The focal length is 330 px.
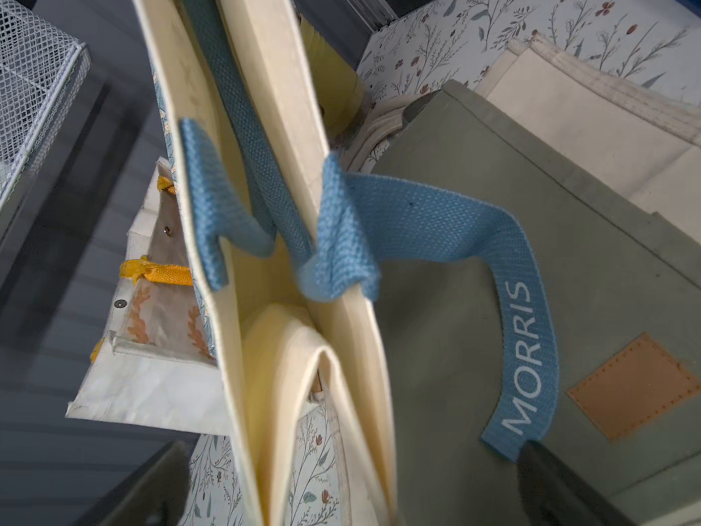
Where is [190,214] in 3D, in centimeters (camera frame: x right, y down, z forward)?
(-3.4, -1.0, 7.2)

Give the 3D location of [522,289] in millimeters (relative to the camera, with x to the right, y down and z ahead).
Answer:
(99, 15, 193)

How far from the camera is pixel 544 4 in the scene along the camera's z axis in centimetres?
36.1

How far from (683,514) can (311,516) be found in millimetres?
317

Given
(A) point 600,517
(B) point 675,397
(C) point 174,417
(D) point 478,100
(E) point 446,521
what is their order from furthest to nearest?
1. (C) point 174,417
2. (D) point 478,100
3. (E) point 446,521
4. (B) point 675,397
5. (A) point 600,517

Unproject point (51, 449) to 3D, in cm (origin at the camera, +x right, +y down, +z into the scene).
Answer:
(-46.3, 27.0, 51.2)

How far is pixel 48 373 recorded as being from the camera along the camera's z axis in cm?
49.5

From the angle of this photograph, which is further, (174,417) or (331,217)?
(174,417)

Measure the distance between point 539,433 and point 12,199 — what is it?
0.530m

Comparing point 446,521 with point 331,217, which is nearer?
point 331,217

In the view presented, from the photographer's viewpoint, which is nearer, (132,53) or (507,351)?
(507,351)

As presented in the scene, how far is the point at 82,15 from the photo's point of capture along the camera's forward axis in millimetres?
451

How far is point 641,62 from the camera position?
26.7 centimetres

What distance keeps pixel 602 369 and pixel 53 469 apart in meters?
0.733

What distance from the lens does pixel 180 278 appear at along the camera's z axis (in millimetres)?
324

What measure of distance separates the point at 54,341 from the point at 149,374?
0.927 feet

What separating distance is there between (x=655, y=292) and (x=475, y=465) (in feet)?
0.442

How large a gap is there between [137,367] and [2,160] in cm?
26.1

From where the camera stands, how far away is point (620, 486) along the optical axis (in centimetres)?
16.2

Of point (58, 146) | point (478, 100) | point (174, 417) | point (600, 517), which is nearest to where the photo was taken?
point (600, 517)

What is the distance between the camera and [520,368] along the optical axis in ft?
0.662

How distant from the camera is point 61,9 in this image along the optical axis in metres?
0.440

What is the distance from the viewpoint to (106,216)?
0.505m
